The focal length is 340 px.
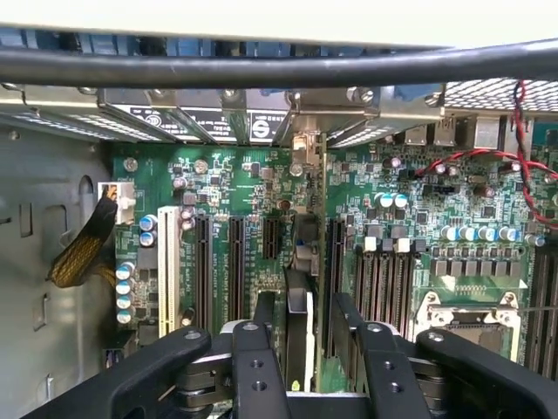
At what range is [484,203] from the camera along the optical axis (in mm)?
224

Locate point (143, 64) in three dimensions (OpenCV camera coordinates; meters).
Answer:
(-0.026, -0.028, 0.065)

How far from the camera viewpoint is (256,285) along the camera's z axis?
21.9cm

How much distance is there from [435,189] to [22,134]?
214mm

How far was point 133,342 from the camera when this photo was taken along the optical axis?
20.8 cm

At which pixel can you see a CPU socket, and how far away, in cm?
(470, 324), 22.9 cm

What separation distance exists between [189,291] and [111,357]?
0.182 ft

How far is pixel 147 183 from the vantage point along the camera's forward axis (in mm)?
208

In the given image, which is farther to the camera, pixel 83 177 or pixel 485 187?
pixel 485 187

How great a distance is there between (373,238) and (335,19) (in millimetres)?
160

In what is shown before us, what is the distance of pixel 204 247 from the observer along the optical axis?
0.205m

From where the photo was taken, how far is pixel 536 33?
0.202 feet

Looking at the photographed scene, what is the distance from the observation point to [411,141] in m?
0.200

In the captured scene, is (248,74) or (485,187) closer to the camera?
(248,74)

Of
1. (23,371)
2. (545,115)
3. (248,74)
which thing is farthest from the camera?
(545,115)

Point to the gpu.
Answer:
(299, 336)

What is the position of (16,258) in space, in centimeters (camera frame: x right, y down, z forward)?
(-10.5, 1.8, 13.5)

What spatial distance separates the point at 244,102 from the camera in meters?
0.102

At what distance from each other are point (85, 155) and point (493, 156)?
0.234 m
